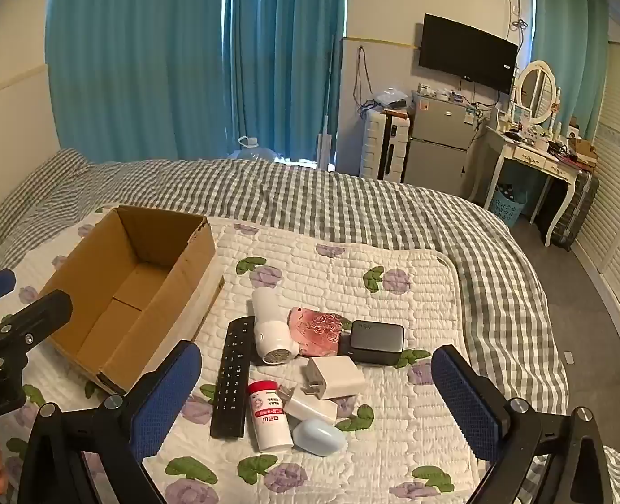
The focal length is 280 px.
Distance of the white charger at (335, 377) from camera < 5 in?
No.
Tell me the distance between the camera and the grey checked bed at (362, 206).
20.6 in.
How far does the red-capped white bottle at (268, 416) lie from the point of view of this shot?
9.3 in.
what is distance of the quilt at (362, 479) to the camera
7.7 in.
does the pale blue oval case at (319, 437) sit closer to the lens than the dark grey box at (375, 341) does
Yes.
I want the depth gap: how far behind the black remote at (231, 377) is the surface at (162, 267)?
5.3 in.
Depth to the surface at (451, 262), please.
15.4 in.
